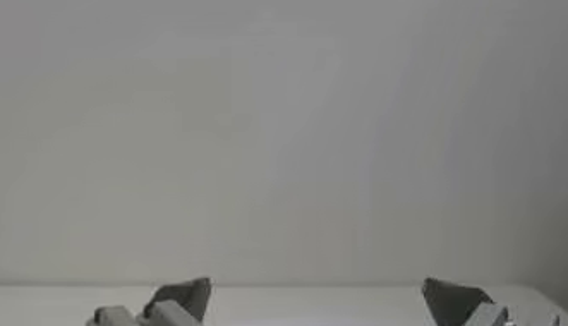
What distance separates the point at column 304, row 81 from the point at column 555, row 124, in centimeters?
27.9 cm
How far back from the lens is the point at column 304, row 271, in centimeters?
62.3 cm
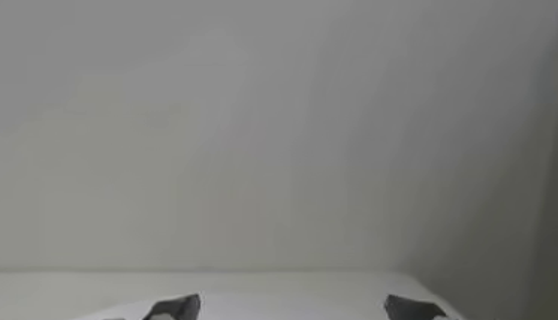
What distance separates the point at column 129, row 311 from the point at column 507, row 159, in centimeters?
51.3 cm
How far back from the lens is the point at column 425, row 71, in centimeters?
62.7 cm
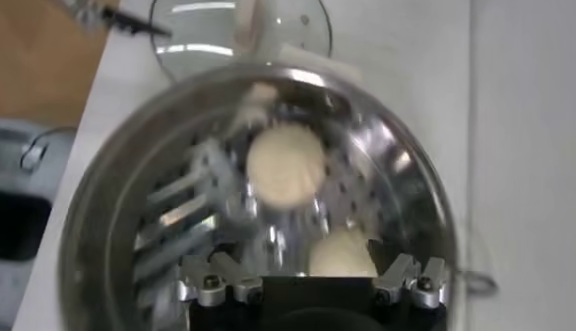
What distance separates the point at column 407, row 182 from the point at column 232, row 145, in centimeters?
16.7 cm
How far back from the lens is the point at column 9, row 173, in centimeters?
87.2 cm
